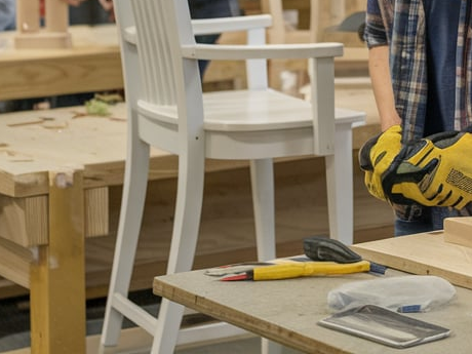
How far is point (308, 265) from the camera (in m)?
2.121
